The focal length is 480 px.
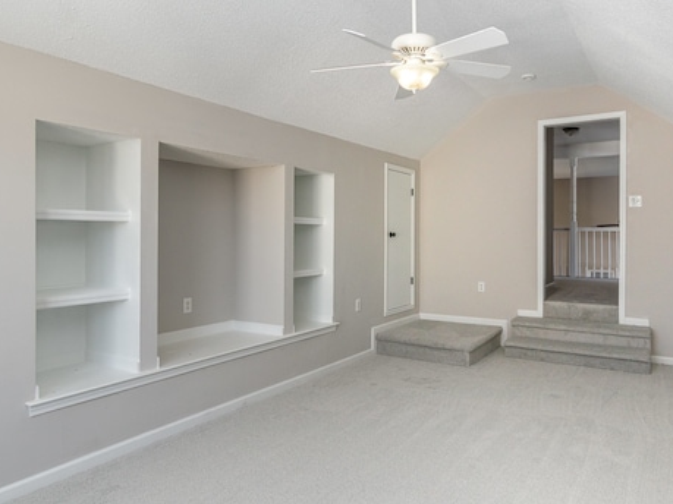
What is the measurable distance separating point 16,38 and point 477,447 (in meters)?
3.37

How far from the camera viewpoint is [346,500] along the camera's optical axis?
2449 mm

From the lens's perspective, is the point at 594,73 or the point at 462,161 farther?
the point at 462,161

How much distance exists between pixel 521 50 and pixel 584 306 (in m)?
2.83

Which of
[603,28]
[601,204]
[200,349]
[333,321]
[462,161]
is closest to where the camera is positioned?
[603,28]

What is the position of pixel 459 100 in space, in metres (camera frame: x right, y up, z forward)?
(1.37, 1.68, 5.12)

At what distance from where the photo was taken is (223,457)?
297 cm

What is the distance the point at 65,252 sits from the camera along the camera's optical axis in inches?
136

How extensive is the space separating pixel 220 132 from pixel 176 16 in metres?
0.96

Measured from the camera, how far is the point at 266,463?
2.87 metres

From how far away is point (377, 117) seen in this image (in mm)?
4636

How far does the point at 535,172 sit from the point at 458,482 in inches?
149

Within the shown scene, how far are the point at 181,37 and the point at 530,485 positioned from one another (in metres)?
3.16

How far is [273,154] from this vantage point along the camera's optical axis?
158 inches

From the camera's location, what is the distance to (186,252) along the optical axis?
4.25 meters

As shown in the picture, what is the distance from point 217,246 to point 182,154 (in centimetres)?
108

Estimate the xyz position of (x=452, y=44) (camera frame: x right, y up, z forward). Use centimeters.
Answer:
(57, 101, 225)

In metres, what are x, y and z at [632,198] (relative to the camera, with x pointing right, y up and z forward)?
(3.08, 0.55, 4.68)

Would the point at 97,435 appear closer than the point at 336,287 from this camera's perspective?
Yes

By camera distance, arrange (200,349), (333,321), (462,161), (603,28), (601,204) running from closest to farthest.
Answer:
(603,28), (200,349), (333,321), (462,161), (601,204)

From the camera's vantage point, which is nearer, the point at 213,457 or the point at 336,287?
the point at 213,457

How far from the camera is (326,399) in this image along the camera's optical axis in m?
3.92

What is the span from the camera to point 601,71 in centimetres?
414
